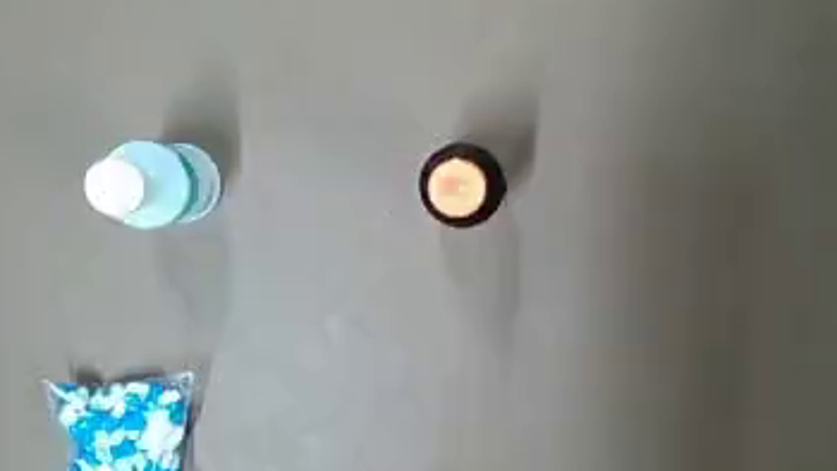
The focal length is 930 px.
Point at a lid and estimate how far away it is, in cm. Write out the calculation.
Pixel: (111, 185)
Opposite edges: (87, 173), (142, 201)
Size in pixels = √((142 - 87)² + (201 - 173)²) = 62 px
Physical size ≈ 2.9 cm
Depth = focal length · physical size / size in pixels = 930 · 2.9 / 62 = 43.5 cm
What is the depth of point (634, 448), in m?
0.587
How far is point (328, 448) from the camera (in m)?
0.581
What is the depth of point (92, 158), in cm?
54.7
